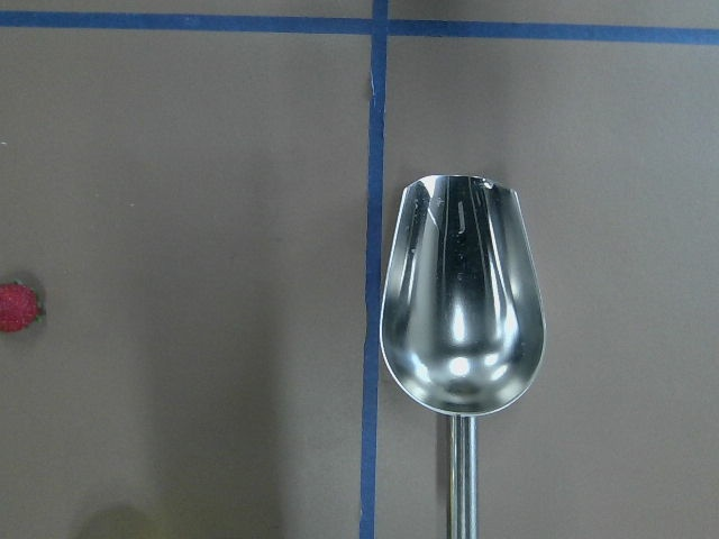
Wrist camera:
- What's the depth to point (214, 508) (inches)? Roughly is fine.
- It's roughly 14 in from the lens.
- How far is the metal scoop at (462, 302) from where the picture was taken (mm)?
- Somewhere near 324 mm.
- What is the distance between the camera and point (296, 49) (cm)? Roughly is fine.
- Point (296, 49) sits about 33 cm away.
